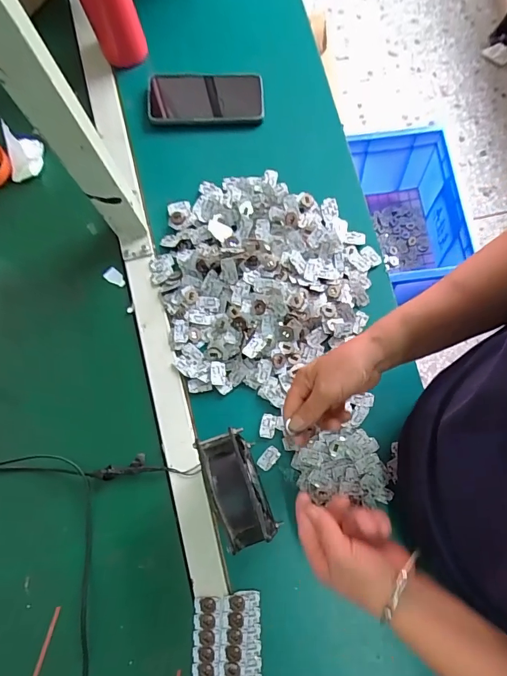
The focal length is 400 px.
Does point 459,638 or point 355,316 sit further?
point 355,316

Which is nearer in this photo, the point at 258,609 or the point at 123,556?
the point at 258,609

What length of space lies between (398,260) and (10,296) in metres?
0.69

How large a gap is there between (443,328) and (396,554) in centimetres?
21.6

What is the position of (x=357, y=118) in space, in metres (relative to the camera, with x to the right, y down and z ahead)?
(0.401, -0.731, 1.617)

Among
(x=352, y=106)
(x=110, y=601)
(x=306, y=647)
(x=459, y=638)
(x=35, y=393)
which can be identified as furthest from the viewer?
(x=352, y=106)

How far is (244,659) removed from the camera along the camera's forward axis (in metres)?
0.38

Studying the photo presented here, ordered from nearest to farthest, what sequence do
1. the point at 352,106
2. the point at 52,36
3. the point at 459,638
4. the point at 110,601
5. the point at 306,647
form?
the point at 459,638
the point at 306,647
the point at 110,601
the point at 52,36
the point at 352,106

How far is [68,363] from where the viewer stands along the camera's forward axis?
65.6 cm

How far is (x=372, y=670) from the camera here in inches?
14.38

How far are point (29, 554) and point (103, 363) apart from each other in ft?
0.97

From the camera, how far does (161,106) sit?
2.460ft

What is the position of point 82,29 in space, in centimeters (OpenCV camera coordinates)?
(-22.1, -39.9, 72.3)

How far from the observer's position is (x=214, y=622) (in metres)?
0.40

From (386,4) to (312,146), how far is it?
1261mm

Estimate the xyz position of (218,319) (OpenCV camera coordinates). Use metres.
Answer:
(-0.038, -0.010, 0.542)

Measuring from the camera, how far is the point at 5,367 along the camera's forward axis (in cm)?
61.8

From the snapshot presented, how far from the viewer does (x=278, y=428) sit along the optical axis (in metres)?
0.49

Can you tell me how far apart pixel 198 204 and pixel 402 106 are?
1.33 metres

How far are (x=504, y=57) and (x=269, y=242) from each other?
1.61 meters

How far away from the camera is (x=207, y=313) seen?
0.55 m

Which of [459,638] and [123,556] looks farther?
[123,556]

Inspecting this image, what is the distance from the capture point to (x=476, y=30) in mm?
1645
